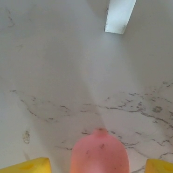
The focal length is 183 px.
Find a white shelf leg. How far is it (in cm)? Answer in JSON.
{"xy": [119, 16], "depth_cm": 9.3}
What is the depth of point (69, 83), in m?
0.109
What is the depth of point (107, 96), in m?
0.109
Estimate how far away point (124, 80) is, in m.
0.111
